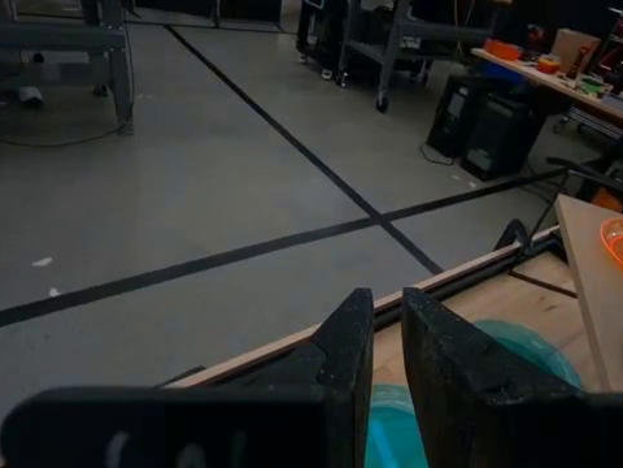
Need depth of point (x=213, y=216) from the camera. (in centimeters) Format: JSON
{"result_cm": 199.9}
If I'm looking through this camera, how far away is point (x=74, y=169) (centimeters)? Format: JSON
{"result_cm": 213.2}
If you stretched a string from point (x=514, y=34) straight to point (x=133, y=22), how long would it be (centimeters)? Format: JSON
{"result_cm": 356.3}
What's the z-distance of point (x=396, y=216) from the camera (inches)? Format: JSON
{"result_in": 88.2}
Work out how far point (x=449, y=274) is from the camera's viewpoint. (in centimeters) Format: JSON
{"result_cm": 56.4}
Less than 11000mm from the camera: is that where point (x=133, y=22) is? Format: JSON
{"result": true}
